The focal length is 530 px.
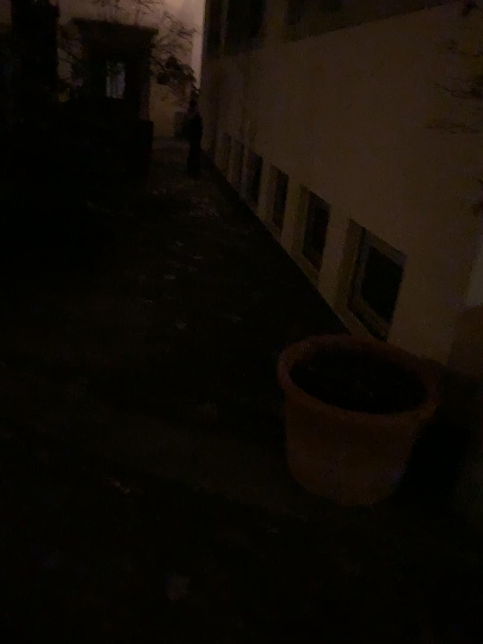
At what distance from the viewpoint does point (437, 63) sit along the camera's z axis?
220 cm

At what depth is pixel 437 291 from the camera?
2.16 m

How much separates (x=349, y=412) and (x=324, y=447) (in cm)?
16

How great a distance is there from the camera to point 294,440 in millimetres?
1951

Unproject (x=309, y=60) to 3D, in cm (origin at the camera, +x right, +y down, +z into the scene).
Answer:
(53, -196, 412)

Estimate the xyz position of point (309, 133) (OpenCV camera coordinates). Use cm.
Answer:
(51, -134, 394)

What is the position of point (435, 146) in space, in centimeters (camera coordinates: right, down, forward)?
(81, -71, 223)

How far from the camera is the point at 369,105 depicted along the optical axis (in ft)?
9.50

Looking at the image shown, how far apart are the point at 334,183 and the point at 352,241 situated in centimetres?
38

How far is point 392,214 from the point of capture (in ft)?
8.63

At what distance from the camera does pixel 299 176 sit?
4070 mm

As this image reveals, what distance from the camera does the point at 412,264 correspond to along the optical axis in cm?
240

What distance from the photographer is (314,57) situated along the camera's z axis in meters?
4.02

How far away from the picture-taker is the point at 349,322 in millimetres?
3283
